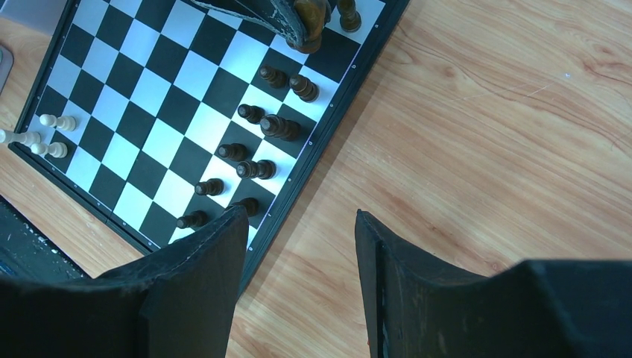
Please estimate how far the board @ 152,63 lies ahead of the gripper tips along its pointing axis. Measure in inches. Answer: 7.7 inches
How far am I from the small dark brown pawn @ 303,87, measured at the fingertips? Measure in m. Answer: 0.127 metres
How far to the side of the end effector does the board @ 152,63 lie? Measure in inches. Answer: 5.9 inches left
